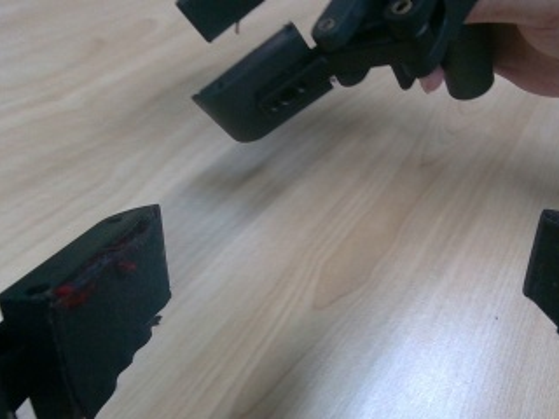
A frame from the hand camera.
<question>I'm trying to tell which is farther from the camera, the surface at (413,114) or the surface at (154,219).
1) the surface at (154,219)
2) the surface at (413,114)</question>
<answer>2) the surface at (413,114)</answer>
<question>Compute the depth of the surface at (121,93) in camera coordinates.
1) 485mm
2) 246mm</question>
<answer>2) 246mm</answer>
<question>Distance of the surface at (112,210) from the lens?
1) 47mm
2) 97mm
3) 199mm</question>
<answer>3) 199mm</answer>
